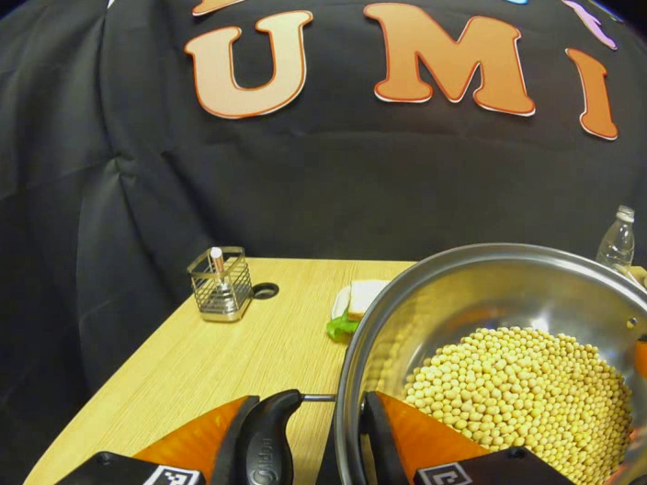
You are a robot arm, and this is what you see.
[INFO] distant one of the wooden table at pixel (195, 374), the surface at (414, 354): The wooden table at pixel (195, 374).
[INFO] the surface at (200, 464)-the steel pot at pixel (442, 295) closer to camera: The surface at (200, 464).
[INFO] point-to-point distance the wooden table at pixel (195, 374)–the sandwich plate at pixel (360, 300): 0.26 metres.
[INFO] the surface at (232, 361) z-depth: 0.34 metres.
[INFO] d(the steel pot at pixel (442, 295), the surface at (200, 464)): 0.18 metres.
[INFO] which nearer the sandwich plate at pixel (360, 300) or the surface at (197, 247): The sandwich plate at pixel (360, 300).
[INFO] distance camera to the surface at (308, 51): 0.47 metres.
